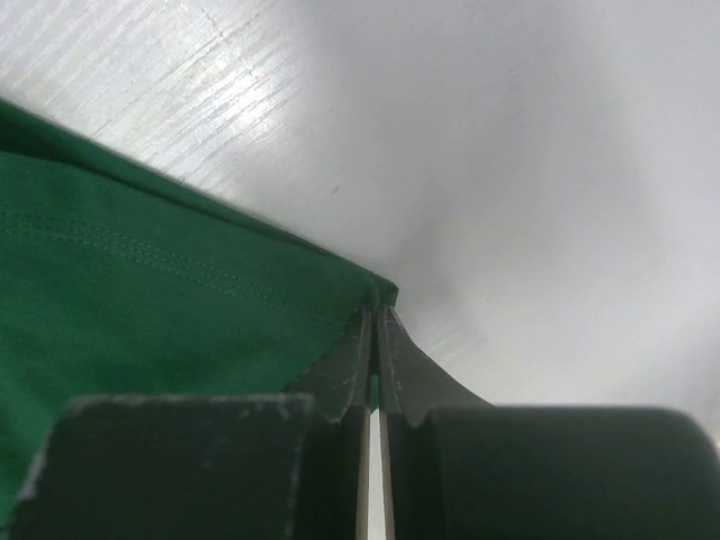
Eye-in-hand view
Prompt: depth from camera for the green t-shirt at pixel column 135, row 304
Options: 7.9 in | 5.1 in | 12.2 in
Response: 5.1 in

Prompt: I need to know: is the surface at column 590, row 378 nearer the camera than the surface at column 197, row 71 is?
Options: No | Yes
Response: No

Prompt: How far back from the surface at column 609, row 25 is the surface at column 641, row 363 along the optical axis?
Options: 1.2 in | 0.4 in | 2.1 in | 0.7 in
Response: 2.1 in

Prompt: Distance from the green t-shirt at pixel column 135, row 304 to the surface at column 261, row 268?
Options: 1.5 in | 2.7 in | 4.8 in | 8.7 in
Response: 1.5 in

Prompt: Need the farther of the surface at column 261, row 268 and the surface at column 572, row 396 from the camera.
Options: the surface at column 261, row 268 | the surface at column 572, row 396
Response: the surface at column 572, row 396

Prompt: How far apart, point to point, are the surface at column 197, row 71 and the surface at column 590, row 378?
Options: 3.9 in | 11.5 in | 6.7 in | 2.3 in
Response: 6.7 in

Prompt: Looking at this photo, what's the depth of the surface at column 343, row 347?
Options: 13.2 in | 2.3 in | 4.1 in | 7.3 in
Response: 4.1 in

